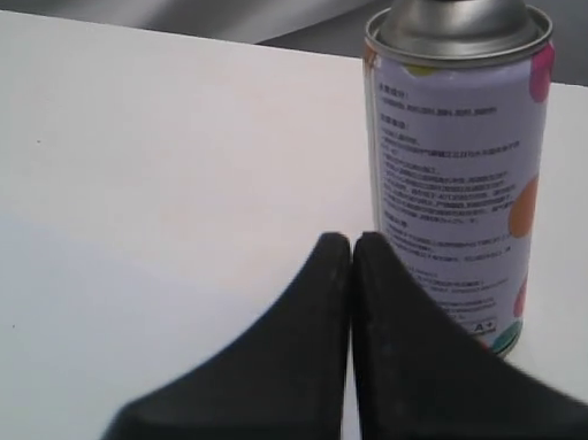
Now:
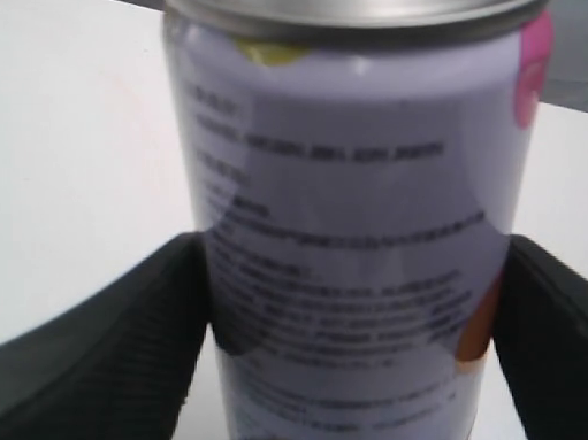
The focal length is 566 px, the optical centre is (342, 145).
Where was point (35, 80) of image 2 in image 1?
[211, 110]
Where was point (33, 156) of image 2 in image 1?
[222, 160]
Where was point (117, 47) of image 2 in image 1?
[264, 84]
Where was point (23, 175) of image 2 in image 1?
[218, 172]
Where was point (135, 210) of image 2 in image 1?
[296, 192]
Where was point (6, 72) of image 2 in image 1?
[190, 106]
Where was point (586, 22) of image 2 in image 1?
out of view
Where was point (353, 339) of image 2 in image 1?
[457, 205]
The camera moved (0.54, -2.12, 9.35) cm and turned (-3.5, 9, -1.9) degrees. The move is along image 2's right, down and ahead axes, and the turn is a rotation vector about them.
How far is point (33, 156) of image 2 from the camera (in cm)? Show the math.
Same point in image 1: (222, 160)
Lens distortion: small
Without the rotation = (222, 160) rotated by (3.5, -9, 1.9) degrees = (125, 120)
Shift in x = 125 - 33 = 92 px
Pixels from centre = 125 - 342 = -217 px
Depth = (focal length * move right - pixels from centre * move ahead) / shift = (566 * 0.54 - (-217) * 9.35) / 92 = (305.64 - (-2028.95)) / 92 = 2334.59 / 92 = 25.4 cm
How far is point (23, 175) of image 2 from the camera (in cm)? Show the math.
Same point in image 1: (218, 172)
Lens distortion: small
Without the rotation = (218, 172) rotated by (3.5, -9, 1.9) degrees = (121, 132)
Shift in x = 121 - 23 = 98 px
Pixels from centre = 121 - 342 = -221 px
Depth = (focal length * move right - pixels from centre * move ahead) / shift = (566 * 0.54 - (-221) * 9.35) / 98 = (305.64 - (-2066.35)) / 98 = 2371.99 / 98 = 24.2 cm
